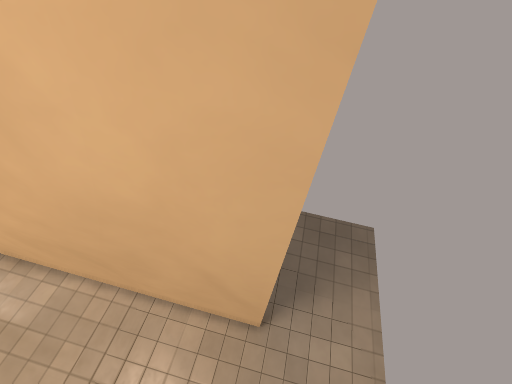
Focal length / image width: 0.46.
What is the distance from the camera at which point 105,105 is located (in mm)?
271

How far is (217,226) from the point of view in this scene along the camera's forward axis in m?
0.421

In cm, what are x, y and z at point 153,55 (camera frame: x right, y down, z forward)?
(-9.0, -11.9, 21.4)

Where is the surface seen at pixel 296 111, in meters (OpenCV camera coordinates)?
(0.037, -0.073, 0.222)

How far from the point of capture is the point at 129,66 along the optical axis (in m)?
0.227

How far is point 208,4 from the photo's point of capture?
6.88 inches

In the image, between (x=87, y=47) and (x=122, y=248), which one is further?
(x=122, y=248)

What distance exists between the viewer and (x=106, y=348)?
0.889m

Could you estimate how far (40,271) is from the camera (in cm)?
104.5

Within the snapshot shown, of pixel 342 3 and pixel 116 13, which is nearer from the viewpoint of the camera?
pixel 342 3

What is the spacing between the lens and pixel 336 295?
41.56 inches

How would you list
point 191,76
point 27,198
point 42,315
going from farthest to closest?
point 42,315
point 27,198
point 191,76

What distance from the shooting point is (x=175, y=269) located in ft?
2.162

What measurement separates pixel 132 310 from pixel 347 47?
1.130 metres

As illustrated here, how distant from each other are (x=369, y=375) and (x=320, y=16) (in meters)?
1.126

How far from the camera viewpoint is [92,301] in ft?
3.228

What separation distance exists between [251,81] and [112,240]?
1.866 ft

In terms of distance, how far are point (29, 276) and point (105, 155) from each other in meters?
1.091

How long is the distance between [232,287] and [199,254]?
0.182 metres

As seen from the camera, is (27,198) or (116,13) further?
(27,198)

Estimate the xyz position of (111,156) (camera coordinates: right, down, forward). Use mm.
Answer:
(-202, -50, 341)

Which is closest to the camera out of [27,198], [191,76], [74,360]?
[191,76]

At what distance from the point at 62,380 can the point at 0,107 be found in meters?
0.960
